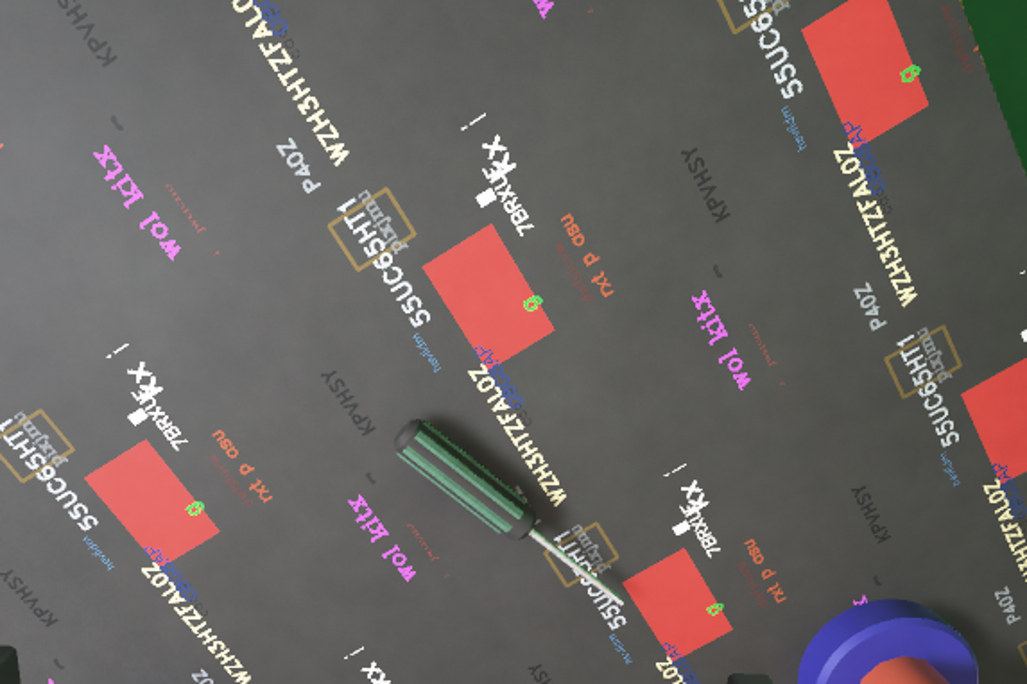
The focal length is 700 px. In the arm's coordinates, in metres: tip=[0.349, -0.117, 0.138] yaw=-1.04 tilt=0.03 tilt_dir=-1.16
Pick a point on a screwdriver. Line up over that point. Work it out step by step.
Screwdriver: at (477, 489)
Spot straight below the gripper: (427, 341)
Gap right in the picture ≈ 0.027 m
Gap up in the picture ≈ -0.066 m
Picture right, in the arm's axes = (cos(yaw), sin(yaw)) = (cos(-1.04), sin(-1.04)) = (0.506, -0.862)
Picture up, in the arm's axes = (-sin(yaw), cos(yaw)) = (0.862, 0.506)
Move = gap right × picture right + gap up × picture up = 0.027 × (0.506, -0.862) + (-0.066) × (0.862, 0.506) = (-0.043, -0.057) m
Target = tip + move = (0.349, -0.117) + (-0.043, -0.057) = (0.306, -0.174) m
Length of the move = √((-0.043)² + (-0.057)²) = 0.071 m
Lined up before moving (within 0.02 m)? 0.071 ≥ 0.02, so no
